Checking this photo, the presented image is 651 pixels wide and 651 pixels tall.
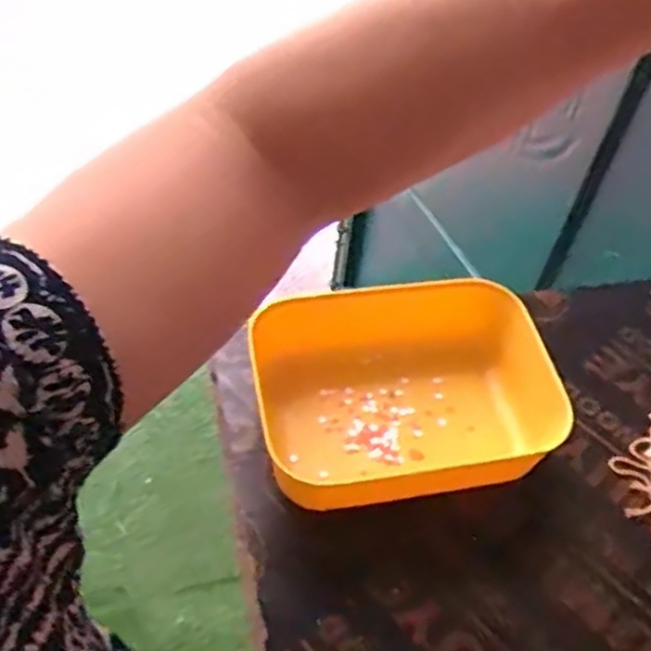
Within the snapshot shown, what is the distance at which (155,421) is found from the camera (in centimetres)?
134.4

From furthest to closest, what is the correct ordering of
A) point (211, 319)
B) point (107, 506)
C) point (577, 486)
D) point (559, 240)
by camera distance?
point (107, 506) → point (559, 240) → point (577, 486) → point (211, 319)

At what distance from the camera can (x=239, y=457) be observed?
486mm

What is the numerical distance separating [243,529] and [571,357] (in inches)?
11.28

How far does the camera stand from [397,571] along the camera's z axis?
43.9 centimetres

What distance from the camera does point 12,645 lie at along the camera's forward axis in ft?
0.711

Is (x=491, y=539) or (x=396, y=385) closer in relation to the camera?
(x=491, y=539)

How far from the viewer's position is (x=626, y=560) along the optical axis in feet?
1.518

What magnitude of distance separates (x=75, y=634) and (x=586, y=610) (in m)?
0.320

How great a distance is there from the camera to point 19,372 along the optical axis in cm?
22.0

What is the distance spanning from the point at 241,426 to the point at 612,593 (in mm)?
257

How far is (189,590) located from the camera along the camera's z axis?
1.217 metres

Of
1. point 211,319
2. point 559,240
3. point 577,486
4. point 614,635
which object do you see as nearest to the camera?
point 211,319

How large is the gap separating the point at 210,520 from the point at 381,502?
89.2cm

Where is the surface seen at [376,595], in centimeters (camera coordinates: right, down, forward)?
(3.0, 15.9, 43.1)

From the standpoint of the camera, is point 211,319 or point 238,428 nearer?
point 211,319

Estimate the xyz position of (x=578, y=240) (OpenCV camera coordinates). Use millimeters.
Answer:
(299, -100, 872)

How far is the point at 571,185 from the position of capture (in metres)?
0.874

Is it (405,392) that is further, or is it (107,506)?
(107,506)

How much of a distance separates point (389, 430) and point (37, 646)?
0.307 metres

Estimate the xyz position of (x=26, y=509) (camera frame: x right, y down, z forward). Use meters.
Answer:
(-0.091, 0.056, 0.224)

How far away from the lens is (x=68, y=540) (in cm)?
24.2

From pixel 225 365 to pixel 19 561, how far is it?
31.8 cm
